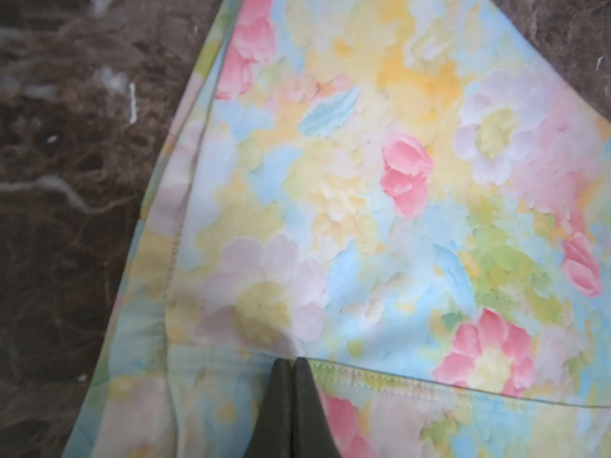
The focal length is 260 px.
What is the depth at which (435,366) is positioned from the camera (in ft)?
0.37

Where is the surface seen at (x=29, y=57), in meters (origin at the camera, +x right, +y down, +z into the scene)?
(-0.083, -0.048, 0.072)

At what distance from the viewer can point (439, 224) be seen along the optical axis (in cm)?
11.8

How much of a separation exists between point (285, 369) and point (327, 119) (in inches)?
3.42

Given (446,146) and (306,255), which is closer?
(306,255)

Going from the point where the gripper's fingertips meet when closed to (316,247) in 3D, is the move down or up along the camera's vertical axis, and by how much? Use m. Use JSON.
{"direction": "up", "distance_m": 0.044}

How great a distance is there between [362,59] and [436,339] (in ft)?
0.38

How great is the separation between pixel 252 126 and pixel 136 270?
61mm

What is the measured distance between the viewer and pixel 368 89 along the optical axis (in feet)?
0.35

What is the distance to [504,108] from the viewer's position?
5.34 inches

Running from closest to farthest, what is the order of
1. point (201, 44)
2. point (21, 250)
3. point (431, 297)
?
point (21, 250), point (201, 44), point (431, 297)

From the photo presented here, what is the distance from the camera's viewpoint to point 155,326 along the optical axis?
0.08 metres

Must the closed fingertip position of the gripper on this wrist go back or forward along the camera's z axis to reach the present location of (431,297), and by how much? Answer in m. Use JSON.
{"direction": "forward", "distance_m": 0.020}

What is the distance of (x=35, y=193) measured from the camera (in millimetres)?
72

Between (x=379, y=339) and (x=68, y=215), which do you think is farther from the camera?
(x=379, y=339)

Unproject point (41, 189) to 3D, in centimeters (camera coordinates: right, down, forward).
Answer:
(-8.0, -1.1, 7.2)

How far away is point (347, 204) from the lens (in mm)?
105

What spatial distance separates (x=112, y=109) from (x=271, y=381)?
9.7 cm

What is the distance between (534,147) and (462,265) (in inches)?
3.03

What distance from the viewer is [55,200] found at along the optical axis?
0.242ft

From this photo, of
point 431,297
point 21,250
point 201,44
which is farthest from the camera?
point 431,297

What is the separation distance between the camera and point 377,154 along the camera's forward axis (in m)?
0.11

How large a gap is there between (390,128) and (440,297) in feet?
0.23

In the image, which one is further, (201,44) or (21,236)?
(201,44)

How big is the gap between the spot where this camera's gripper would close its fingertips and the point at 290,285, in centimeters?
3.1

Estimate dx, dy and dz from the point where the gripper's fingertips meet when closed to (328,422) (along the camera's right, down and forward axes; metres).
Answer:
(0.016, 0.020, 0.008)

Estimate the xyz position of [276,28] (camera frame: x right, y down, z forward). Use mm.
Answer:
(-11, -71, 96)
